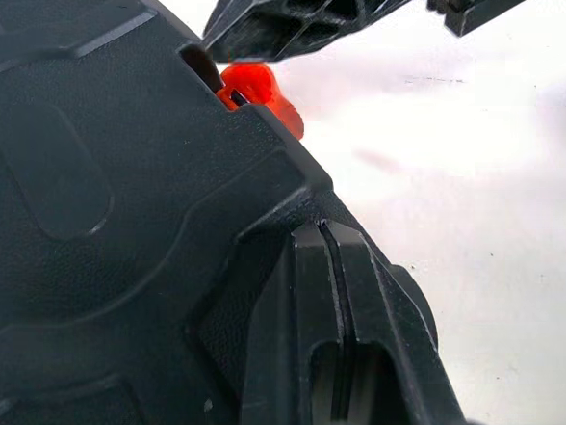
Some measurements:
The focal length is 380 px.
<question>Which has the lower depth value, the orange latch at (256, 90) or the spot at pixel (373, 87)?</question>
<answer>orange latch at (256, 90)</answer>
<question>distance camera the spot at pixel (145, 299)
[meters] Leave out the unit.</question>
<answer>0.091</answer>
<question>How far does the camera sit from the spot at pixel (220, 402)? [meters] Leave out the unit.</question>
<answer>0.081</answer>
<question>Depth to the spot at pixel (218, 117), please. [meters] Leave out the unit.</question>
<answer>0.116</answer>
<question>How far does the spot at pixel (218, 117) sit from the orange latch at (256, 90)? [meters] Leave out the unit.</question>
<answer>0.036</answer>
<question>What is the depth value of the spot at pixel (131, 367)? [meters] Leave out the unit.</question>
<answer>0.085</answer>
